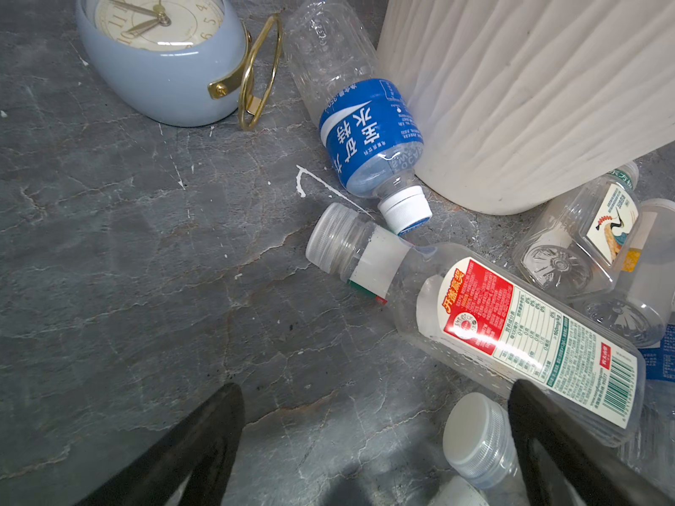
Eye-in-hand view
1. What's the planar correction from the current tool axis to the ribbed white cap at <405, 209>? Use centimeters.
Right by 1.9cm, up by 2.3cm
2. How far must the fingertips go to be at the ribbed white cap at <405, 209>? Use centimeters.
11.2cm
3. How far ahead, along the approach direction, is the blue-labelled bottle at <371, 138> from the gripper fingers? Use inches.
4.6in
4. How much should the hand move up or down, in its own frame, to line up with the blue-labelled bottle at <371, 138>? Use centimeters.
Up by 6.2cm
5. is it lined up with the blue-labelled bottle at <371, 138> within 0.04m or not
No
